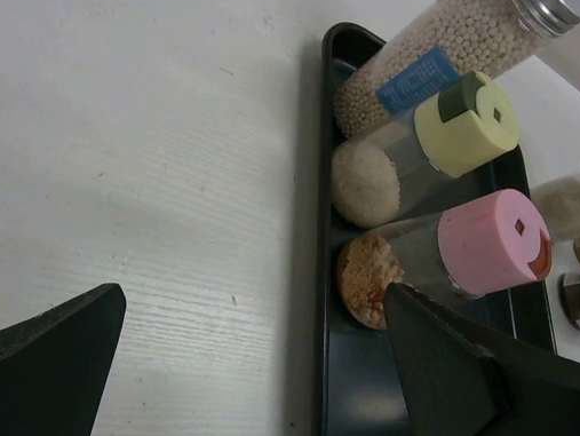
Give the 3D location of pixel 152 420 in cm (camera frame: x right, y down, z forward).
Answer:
(-6.3, 9.2, 19.4)

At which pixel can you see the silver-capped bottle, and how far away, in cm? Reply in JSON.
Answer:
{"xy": [458, 28], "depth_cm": 25.6}

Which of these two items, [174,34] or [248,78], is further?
[248,78]

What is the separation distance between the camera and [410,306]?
0.406ft

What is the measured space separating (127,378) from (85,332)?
3.46 inches

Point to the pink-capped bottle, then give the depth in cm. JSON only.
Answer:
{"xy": [486, 244], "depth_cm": 21.1}

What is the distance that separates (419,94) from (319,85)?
83 millimetres

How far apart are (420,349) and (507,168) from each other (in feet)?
1.243

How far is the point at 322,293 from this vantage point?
0.820 feet

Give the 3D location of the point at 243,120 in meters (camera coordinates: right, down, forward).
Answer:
(-0.030, -0.061, 0.286)

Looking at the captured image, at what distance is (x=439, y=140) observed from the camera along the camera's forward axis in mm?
241

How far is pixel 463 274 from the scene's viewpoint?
0.725 ft

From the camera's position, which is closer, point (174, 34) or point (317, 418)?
point (317, 418)

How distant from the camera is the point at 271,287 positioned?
25.6cm

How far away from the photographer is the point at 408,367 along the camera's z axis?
0.123m

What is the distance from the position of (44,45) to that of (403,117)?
0.198m

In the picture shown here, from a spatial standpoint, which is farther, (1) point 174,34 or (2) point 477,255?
(1) point 174,34

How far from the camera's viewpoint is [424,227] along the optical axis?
0.798 feet

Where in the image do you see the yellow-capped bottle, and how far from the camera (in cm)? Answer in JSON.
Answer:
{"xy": [469, 123], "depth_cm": 22.9}

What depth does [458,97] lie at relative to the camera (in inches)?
9.17
